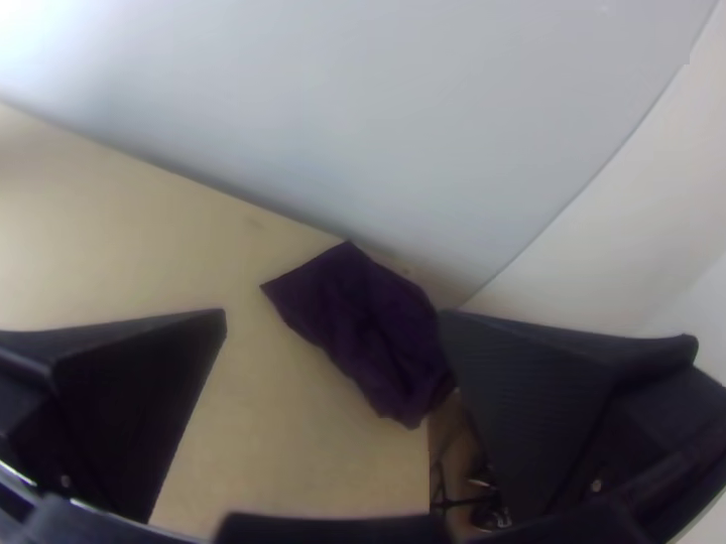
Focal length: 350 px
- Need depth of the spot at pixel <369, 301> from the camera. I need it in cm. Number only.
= 49.3
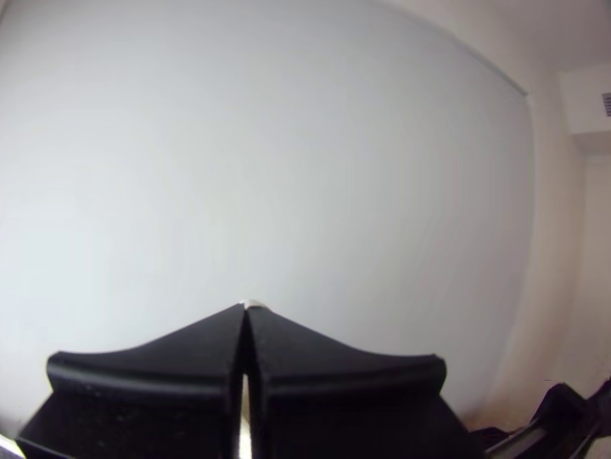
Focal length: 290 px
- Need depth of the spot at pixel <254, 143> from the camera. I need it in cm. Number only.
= 54.0
